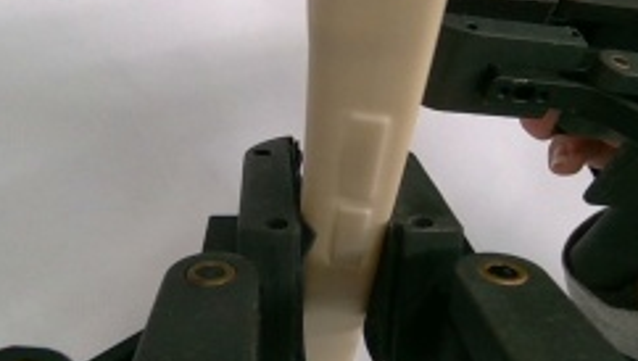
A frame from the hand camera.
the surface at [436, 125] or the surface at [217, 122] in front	The surface at [217, 122]
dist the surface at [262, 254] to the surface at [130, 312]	4 inches
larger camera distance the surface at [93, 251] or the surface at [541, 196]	The surface at [541, 196]
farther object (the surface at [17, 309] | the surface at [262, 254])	The surface at [17, 309]
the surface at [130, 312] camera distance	7 inches
